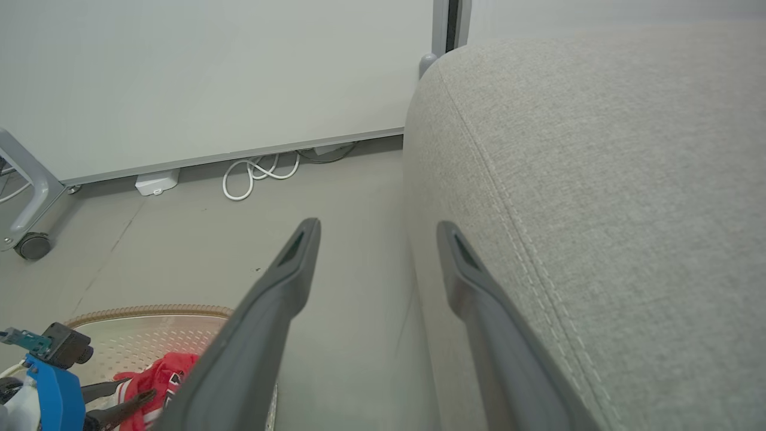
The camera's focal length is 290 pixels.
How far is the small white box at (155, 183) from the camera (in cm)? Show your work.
Physical size ≈ 9.9 cm
Edge pixels: (136, 187), (177, 179)
Apparent size = √((177 - 136)² + (187 - 179)²) = 42 px
Depth = focal length · physical size / apparent size = 290 · 9.9 / 42 = 68.4 cm
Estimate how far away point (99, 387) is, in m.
0.31
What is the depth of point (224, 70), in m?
0.56
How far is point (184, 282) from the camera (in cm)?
55.1
